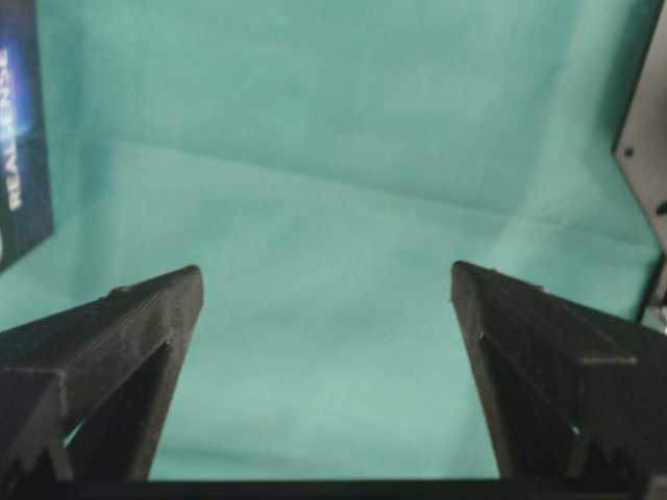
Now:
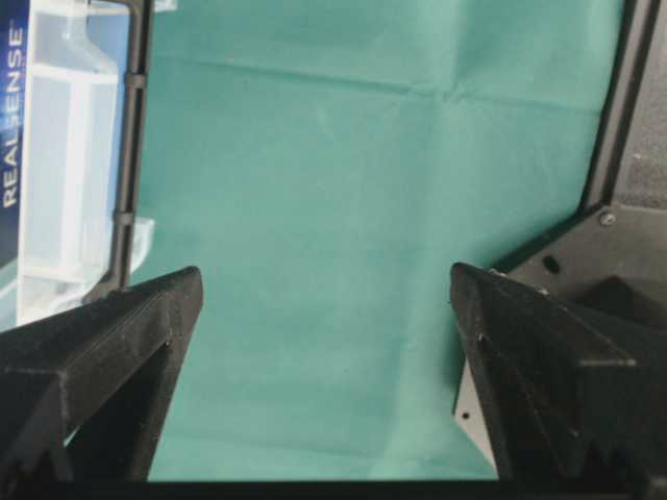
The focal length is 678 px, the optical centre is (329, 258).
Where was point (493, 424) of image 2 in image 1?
on the gripper
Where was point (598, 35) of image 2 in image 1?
out of view
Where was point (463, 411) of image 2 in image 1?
[625, 150]
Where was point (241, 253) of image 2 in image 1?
out of view
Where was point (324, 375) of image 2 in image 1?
[465, 109]
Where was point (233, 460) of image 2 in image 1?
[349, 209]
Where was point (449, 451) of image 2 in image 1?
[593, 215]
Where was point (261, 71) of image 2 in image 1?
out of view
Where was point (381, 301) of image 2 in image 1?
[542, 19]
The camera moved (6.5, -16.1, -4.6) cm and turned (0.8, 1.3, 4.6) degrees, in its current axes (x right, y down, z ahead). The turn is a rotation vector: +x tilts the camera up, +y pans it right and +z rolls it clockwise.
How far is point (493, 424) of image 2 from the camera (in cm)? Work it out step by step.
In image 1: it moves with the camera, so can't triangulate
Depth: about 13.0 cm
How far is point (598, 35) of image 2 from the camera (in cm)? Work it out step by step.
In image 1: out of view, so can't triangulate
Depth: about 37.1 cm
